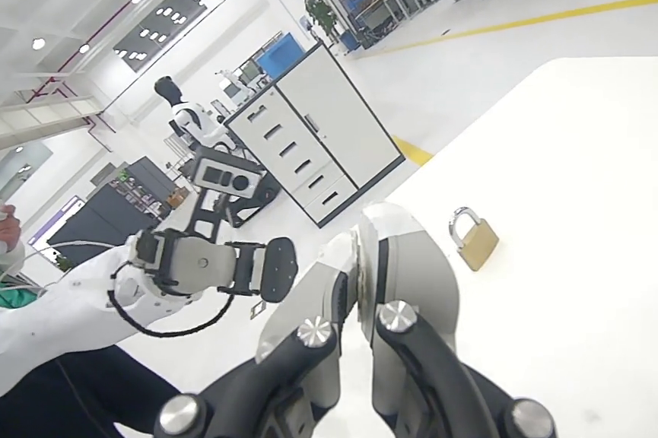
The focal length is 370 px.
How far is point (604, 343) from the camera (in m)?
0.241
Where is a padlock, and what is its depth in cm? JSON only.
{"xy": [479, 239], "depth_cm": 36.2}
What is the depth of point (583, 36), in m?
2.083
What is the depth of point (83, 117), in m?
5.240
